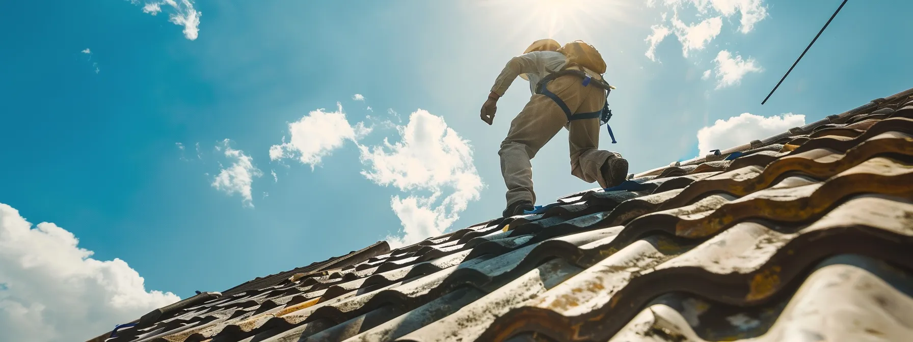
Verify: width of the safety harness > 0.3 m?
=> Yes.
Give me the depth of the work trousers. Report lengths in m.
=> I'd estimate 3.96 m.
Depth to the person on roof, please. Report lengths in m.
=> Around 3.92 m.
